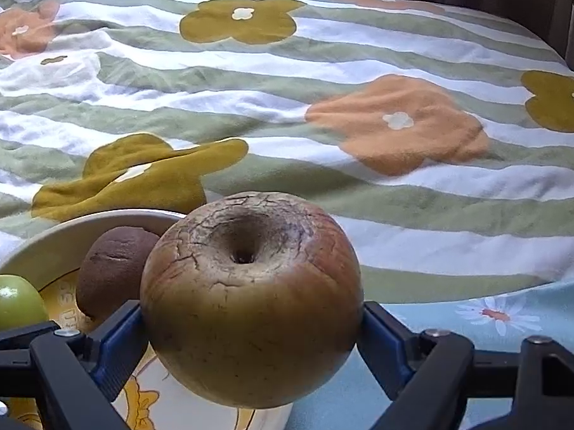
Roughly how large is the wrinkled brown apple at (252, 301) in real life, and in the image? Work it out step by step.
Actual span: about 5.8 cm
Opposite edges: (149, 336), (358, 266)
Span in pixels = sqrt((358 - 149)^2 + (336 - 266)^2) = 220 px
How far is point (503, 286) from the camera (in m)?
0.468
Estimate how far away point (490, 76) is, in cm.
82.2
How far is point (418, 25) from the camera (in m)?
0.954
